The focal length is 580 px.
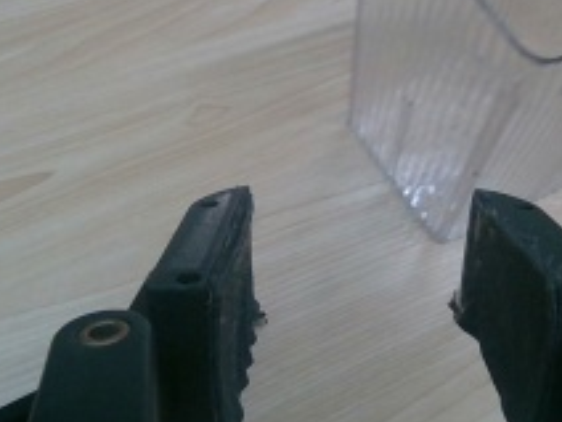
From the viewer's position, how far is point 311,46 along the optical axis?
296 millimetres

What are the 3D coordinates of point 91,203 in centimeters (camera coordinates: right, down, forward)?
(-7.8, -0.3, 24.0)

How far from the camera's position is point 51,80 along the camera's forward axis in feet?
0.908

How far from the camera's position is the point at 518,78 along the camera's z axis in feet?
0.500

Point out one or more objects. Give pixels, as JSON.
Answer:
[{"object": "box", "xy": [542, 46]}]

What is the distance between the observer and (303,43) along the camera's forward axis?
0.297m

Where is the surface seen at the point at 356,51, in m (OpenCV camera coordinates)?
(0.031, -0.064, 0.230)

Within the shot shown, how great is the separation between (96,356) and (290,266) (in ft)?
0.529

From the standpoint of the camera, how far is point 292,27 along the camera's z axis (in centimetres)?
30.3

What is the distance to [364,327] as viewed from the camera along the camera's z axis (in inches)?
8.43

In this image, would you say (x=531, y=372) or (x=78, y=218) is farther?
(x=78, y=218)

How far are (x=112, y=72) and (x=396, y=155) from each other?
144 millimetres

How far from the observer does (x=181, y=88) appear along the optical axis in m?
0.277

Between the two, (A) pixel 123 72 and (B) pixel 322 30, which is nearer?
(A) pixel 123 72

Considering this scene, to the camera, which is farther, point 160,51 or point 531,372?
point 160,51

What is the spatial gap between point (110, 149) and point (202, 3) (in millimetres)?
106

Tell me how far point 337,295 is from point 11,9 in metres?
0.227

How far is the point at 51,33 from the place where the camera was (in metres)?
0.295
